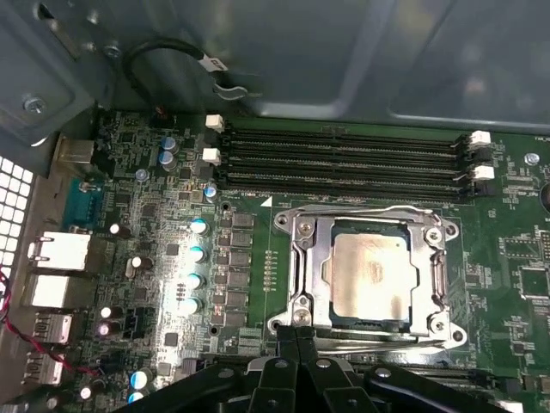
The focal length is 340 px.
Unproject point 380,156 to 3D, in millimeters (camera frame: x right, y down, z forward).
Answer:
(62, -31, 197)

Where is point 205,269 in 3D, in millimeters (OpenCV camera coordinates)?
(-36, 32, 182)

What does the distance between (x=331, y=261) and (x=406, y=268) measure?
39 millimetres

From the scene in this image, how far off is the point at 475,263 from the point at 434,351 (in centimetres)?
5.3

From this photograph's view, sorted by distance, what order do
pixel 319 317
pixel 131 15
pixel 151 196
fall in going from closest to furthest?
pixel 131 15
pixel 319 317
pixel 151 196

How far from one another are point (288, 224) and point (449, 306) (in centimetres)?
9.6

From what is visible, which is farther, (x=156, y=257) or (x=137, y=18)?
(x=156, y=257)

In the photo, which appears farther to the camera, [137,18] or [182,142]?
[182,142]

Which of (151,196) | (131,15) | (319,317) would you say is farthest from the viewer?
(151,196)

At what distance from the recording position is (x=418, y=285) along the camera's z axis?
175mm

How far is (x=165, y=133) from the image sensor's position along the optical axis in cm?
20.2

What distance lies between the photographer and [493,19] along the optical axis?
129 millimetres

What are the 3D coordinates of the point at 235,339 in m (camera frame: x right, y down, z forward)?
(-0.019, 0.066, 0.174)

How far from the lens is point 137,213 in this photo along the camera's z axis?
0.621 ft

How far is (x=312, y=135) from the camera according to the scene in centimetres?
19.9

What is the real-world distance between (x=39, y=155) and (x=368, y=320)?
17.8 centimetres

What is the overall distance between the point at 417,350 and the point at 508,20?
5.94 inches

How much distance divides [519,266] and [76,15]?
24.3 centimetres

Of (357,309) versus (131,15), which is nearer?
(131,15)

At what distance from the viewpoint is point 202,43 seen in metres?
0.155

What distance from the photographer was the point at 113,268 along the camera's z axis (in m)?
0.182

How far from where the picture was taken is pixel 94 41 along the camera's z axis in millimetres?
145

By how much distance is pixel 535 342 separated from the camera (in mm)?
176
